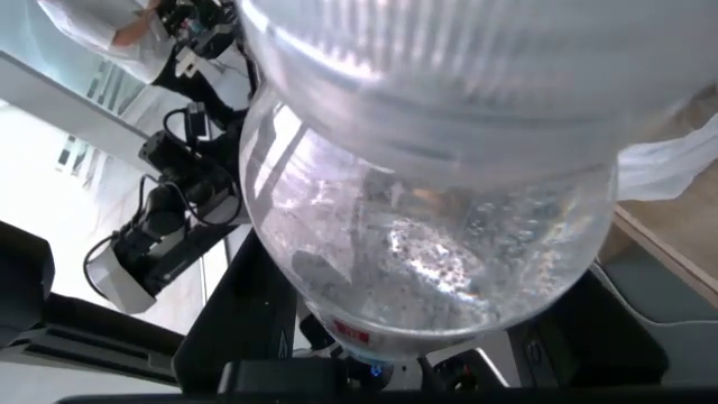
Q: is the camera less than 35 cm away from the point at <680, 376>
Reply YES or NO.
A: NO
